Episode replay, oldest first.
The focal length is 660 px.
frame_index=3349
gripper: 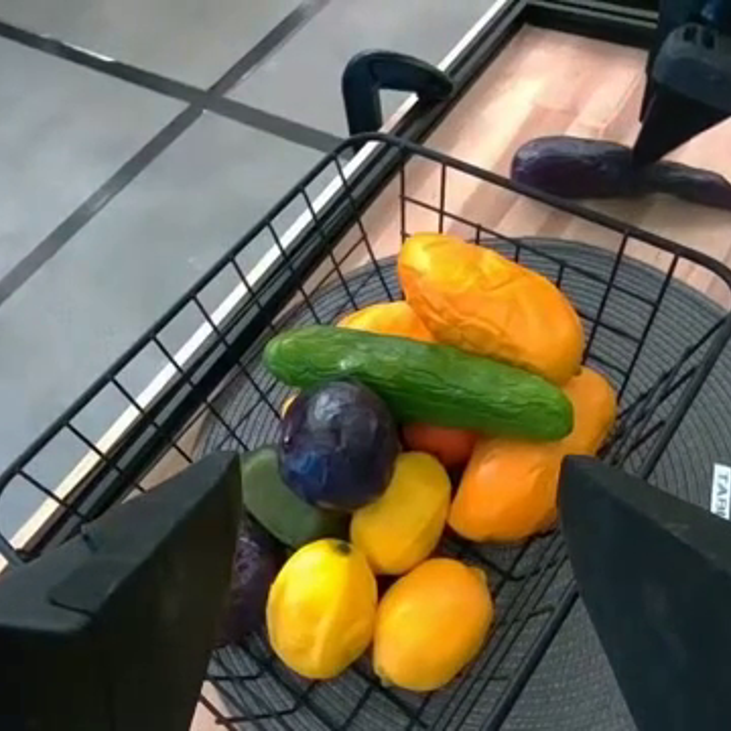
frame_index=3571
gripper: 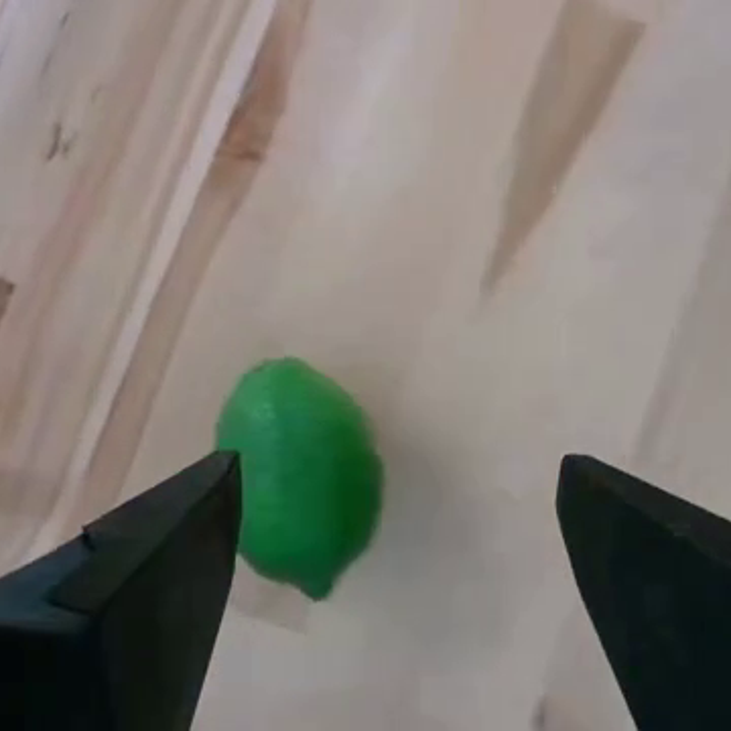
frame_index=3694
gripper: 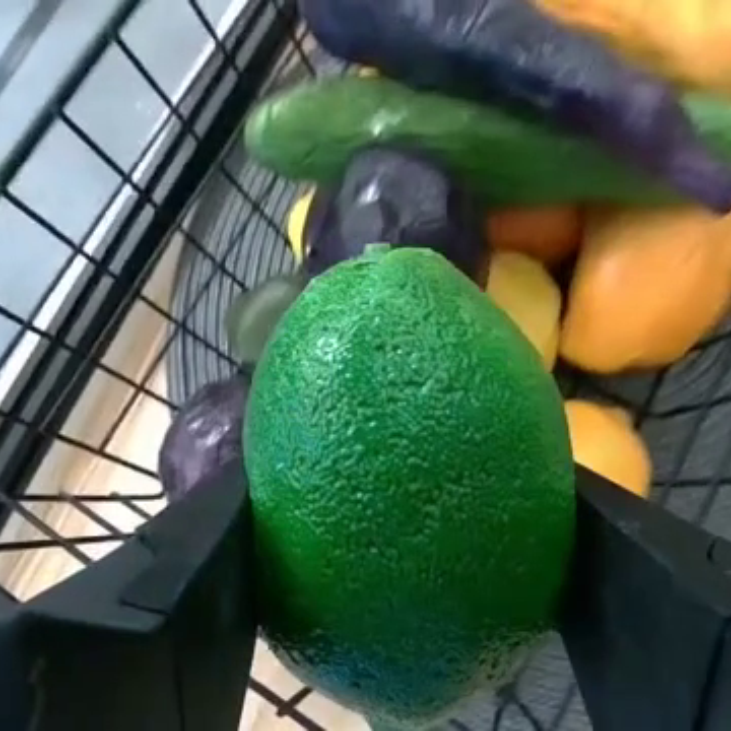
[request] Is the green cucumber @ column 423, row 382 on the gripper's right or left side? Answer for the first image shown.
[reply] The answer is right.
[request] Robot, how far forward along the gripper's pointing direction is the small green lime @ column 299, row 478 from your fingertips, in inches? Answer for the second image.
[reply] 2.1 in along the approach axis.
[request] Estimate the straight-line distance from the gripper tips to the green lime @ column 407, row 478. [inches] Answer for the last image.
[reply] 1.3 in away.
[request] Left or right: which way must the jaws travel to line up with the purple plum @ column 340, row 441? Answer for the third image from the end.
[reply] That's left.
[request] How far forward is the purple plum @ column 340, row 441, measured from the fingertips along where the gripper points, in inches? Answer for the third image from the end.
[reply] Close to 7.0 in.
